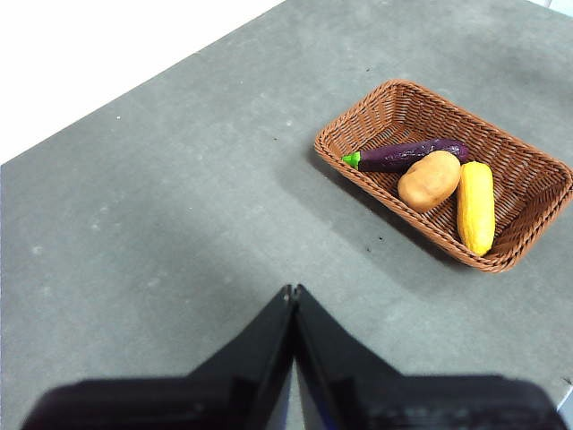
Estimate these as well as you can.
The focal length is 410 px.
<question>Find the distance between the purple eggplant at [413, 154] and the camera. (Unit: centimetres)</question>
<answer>approximately 55.0 cm</answer>
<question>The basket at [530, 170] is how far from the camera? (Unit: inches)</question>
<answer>approximately 20.7 in</answer>
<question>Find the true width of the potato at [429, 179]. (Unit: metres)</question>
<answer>approximately 0.059 m</answer>
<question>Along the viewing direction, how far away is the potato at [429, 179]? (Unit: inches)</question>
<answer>approximately 19.8 in</answer>
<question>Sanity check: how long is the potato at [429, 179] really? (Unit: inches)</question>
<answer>approximately 3.4 in</answer>
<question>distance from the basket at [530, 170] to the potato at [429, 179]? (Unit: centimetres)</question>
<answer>approximately 14.0 cm</answer>
